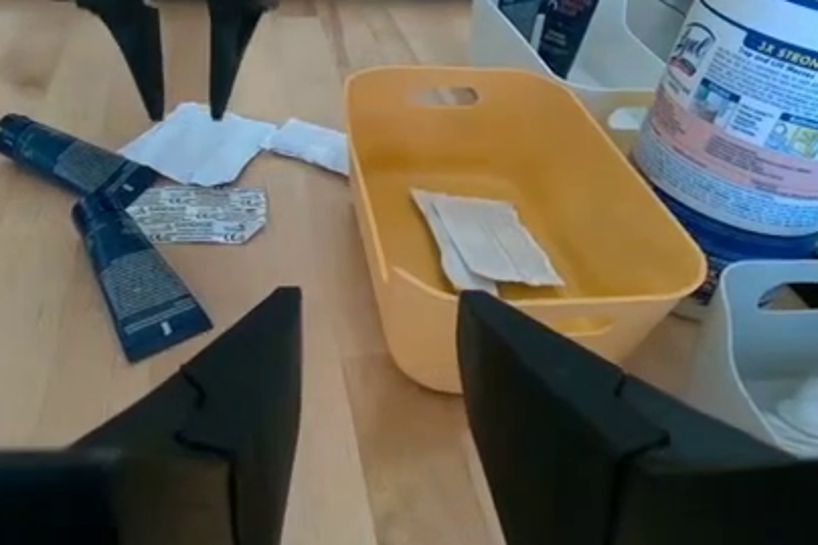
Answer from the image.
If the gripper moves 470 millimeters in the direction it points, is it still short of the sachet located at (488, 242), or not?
Nope.

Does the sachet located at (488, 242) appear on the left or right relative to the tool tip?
Right.

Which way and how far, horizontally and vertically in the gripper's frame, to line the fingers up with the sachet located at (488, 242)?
86 millimeters right; 103 millimeters down.

